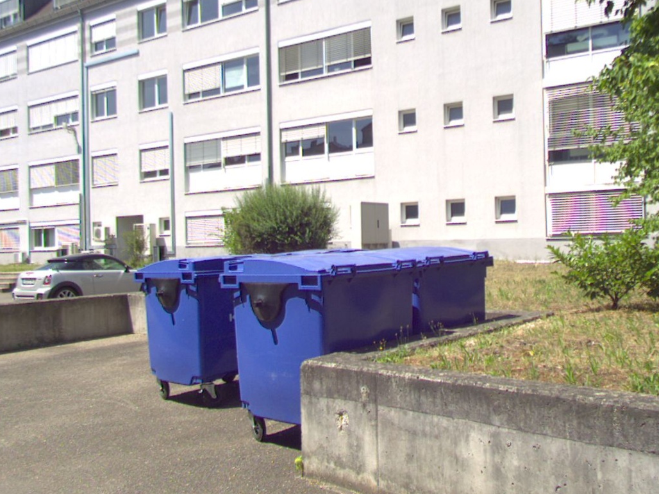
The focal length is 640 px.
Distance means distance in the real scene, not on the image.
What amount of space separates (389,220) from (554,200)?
19.7 ft

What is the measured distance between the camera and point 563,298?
7.41 meters

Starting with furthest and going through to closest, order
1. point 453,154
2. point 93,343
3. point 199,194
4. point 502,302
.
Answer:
1. point 199,194
2. point 453,154
3. point 93,343
4. point 502,302

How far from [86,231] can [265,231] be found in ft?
54.0

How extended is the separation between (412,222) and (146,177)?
1399 centimetres

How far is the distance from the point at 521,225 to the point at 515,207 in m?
1.18

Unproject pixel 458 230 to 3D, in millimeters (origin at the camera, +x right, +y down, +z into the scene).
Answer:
(4173, -528, 20321)

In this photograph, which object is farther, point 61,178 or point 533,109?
point 61,178

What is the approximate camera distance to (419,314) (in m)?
4.99

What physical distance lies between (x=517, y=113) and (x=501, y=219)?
3197mm

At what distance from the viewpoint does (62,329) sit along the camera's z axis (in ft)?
33.0

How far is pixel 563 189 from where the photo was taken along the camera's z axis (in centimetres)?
1825

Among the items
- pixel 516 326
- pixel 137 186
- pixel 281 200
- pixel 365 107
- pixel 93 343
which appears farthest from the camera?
pixel 137 186

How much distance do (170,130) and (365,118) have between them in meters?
9.95

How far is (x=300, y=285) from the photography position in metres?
4.28

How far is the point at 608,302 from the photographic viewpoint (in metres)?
6.69

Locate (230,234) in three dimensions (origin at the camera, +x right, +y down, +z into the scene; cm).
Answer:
(-355, -47, 2360)

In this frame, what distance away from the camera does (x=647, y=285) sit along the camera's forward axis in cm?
565

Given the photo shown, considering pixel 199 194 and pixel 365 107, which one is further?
pixel 199 194

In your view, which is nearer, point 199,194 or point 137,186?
point 199,194

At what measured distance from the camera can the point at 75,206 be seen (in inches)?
1259

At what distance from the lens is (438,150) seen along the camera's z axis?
20672 mm

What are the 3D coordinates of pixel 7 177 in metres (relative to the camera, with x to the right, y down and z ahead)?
(-17.21, -3.63, 35.53)
